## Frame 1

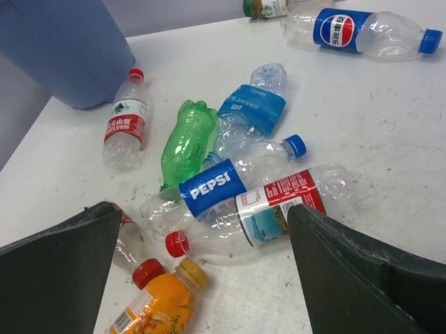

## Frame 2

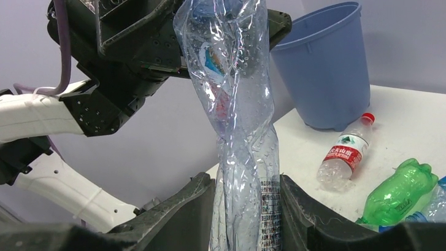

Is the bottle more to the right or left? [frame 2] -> right
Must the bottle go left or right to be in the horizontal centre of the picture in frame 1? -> right
